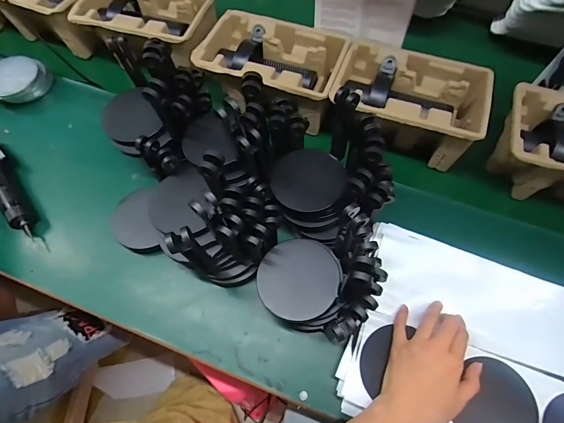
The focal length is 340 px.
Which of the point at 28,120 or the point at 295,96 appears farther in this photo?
the point at 28,120

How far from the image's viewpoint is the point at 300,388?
41.4 centimetres

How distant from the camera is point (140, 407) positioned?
1081mm

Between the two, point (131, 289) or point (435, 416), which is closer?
point (435, 416)

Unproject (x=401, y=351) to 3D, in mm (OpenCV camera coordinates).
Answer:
(130, 153, 359)

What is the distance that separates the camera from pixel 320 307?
39.0 cm

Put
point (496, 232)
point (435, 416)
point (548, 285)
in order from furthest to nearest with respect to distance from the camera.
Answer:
point (496, 232)
point (548, 285)
point (435, 416)

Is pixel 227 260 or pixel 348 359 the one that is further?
pixel 227 260

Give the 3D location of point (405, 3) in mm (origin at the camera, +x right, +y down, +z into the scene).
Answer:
(181, -302, 480)

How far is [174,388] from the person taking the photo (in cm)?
103.9

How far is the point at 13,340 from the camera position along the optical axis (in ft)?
2.14

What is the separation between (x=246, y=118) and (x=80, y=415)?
3.416 ft

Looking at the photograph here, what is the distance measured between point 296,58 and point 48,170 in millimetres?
456

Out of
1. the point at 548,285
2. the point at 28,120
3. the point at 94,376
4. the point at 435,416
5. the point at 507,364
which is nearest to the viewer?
the point at 435,416

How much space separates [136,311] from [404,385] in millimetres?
355

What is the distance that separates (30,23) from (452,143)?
2.636 feet

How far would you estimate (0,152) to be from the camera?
1.820 ft

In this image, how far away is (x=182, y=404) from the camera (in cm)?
95.3

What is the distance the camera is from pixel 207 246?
1.363 ft

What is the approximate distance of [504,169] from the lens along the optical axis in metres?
0.49

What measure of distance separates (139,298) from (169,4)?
53.1 centimetres

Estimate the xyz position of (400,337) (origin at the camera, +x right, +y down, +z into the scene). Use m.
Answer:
(0.136, 0.144, 0.377)

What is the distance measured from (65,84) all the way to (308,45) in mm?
460
